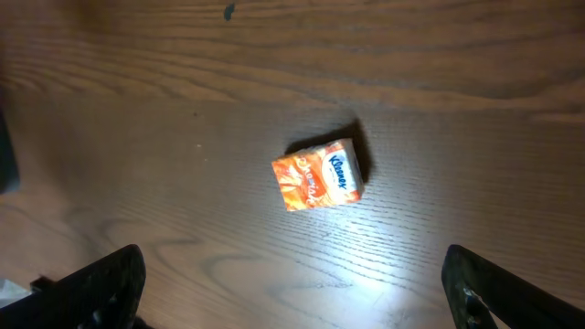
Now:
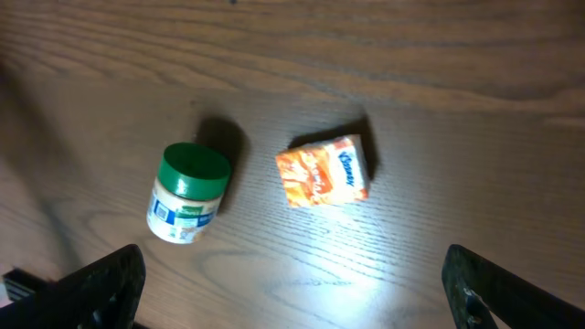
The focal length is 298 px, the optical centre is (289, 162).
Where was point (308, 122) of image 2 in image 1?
[303, 128]
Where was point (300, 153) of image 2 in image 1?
[294, 159]
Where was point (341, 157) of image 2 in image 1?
[332, 161]
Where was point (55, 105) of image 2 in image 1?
[73, 122]
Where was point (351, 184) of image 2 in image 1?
[343, 186]
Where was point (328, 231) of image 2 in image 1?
[327, 234]
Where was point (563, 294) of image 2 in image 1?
[566, 294]
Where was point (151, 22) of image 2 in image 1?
[155, 41]
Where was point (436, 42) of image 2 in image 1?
[420, 46]
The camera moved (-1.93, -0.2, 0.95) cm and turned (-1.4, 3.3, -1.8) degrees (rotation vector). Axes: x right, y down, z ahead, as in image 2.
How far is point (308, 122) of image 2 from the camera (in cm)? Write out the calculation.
Same point in image 1: (303, 128)
Lens distortion: small
With the camera's turn undone = (303, 128) rotated by (1.4, -3.3, 1.8) degrees = (287, 121)
Parallax in x = 287 − 308 = -21 px
Pixels from centre = 287 − 289 = -2 px
Depth = (focal length × move right − pixels from centre × move ahead) / parallax = (298 × (-1.93) − (-2) × 0.95) / (-21) = (-575.14 − (-1.9)) / (-21) = -573.24 / (-21) = 27.3 cm
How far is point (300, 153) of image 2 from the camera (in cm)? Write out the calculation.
Same point in image 1: (294, 159)
Lens distortion: small
With the camera's turn undone = (294, 159) rotated by (1.4, -3.3, 1.8) degrees = (277, 152)
Parallax in x = 277 − 300 = -23 px
Pixels from centre = 277 − 289 = -12 px
Depth = (focal length × move right − pixels from centre × move ahead) / parallax = (298 × (-1.93) − (-12) × 0.95) / (-23) = (-575.14 − (-11.4)) / (-23) = -563.74 / (-23) = 24.5 cm
